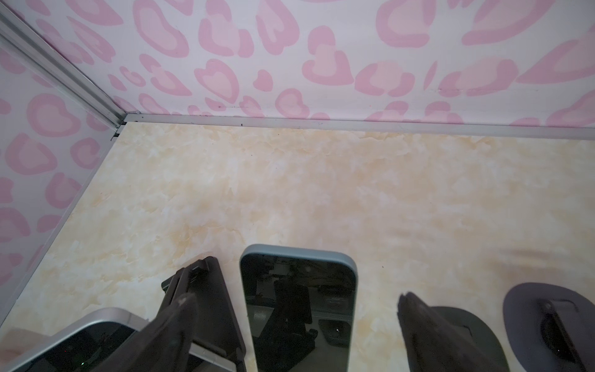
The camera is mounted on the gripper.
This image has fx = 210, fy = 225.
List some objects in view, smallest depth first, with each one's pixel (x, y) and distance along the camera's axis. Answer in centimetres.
silver tablet: [81, 346]; 11.7 cm
blue smartphone: [300, 303]; 13.0 cm
black phone stand: [217, 330]; 22.9 cm

